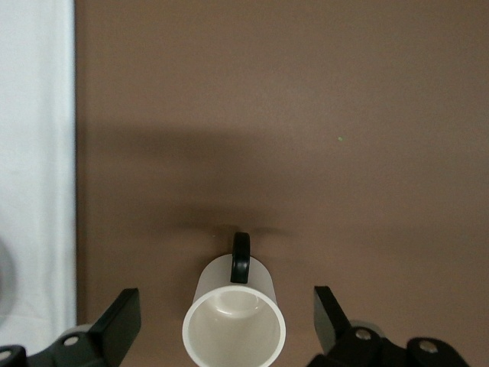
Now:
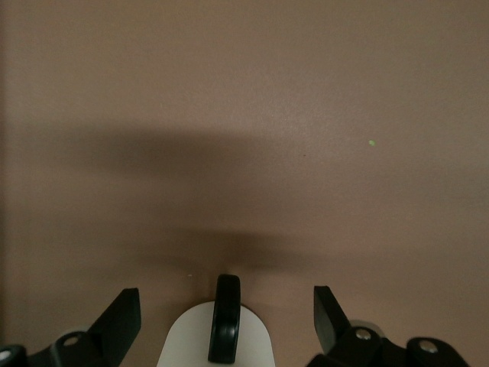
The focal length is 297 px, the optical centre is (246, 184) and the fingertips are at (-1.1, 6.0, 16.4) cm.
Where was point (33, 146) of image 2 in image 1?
[104, 142]
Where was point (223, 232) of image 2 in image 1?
[236, 205]
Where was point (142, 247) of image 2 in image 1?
[179, 217]
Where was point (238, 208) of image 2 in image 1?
[247, 188]
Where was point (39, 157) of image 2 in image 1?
[108, 150]
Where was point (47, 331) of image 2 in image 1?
[115, 281]
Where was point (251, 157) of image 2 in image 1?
[255, 151]
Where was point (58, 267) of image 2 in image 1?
[121, 233]
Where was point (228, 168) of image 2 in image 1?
[238, 159]
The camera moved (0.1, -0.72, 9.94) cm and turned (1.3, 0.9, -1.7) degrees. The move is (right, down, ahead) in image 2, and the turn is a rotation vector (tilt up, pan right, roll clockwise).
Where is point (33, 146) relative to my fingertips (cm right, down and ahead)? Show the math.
In image 1: (104, 142)
Lens distortion: small
Without the rotation = (104, 142) rotated by (-1.3, -0.9, 1.7) degrees = (100, 144)
Shift in x = 100 - 33 = 67 px
Pixels from centre = 100 - 246 = -146 px
Depth = (focal length · move right - pixels from centre · move ahead) / shift = (297 · 0.1 - (-146) · 9.94) / 67 = (29.7 - (-1451.24)) / 67 = 1480.94 / 67 = 22.1 cm
Right of the camera ≈ -16.1 cm
Down from the camera ≈ -2.9 cm
Offset = (right, down, depth) - fingertips = (-16.1, -2.9, 22.1) - (-1.1, 6.0, 16.4) = (-15.0, -8.9, 5.7) cm
Between the fingers? no
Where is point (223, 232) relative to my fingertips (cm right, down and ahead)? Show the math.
In image 1: (236, 205)
Lens distortion: small
Without the rotation = (236, 205) rotated by (-1.3, -0.9, 1.7) degrees = (231, 211)
Shift in y = 211 - 232 = -21 px
Pixels from centre = 211 - 184 = 27 px
Depth = (focal length · move down - pixels from centre · move ahead) / shift = (297 · (-0.72) - 27 · 9.94) / (-21) = (-213.84 - 268.38) / (-21) = -482.22 / (-21) = 23.0 cm
Right of the camera = (x - centre x) · depth / focal length = (223 - 246) · 23.0 / 297 = -1.8 cm
Down from the camera = (y - centre y) · depth / focal length = (232 - 184) · 23.0 / 297 = 3.7 cm
Offset = (right, down, depth) - fingertips = (-1.8, 3.7, 23.0) - (-1.1, 6.0, 16.4) = (-0.7, -2.3, 6.6) cm
Between the fingers? no
